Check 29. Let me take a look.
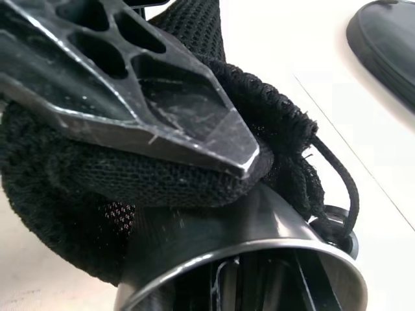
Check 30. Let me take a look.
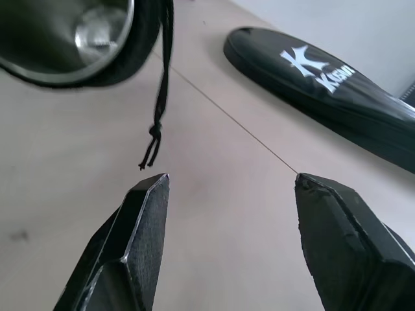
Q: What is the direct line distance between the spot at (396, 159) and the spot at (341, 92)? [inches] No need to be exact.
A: 4
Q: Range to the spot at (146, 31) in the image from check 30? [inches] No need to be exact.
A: 4
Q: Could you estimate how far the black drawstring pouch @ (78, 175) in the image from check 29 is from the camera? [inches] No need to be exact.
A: 2
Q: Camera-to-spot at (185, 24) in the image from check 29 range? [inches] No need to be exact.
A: 3
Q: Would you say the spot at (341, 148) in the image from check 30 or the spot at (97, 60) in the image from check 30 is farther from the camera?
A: spot at (341, 148) in the image from check 30
